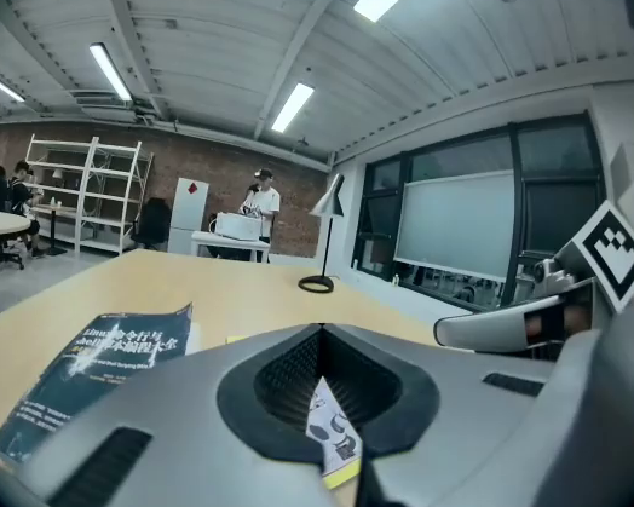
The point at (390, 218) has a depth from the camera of 2.95 meters.
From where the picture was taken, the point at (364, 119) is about 2.35 meters away.
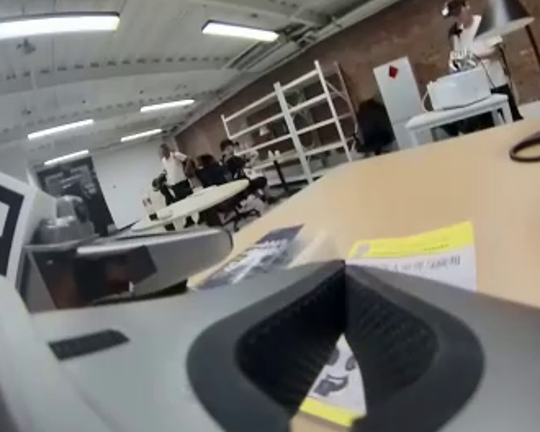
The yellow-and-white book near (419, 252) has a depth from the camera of 0.31 meters.
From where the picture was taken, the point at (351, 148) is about 3.87 meters away.
